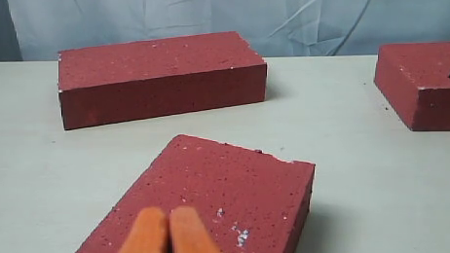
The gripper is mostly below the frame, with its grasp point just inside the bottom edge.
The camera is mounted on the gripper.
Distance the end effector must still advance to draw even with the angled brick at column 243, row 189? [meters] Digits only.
0.215
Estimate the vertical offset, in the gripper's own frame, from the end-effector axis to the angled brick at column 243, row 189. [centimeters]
down by 10.3
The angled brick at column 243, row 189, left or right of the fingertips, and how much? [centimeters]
right by 5.8
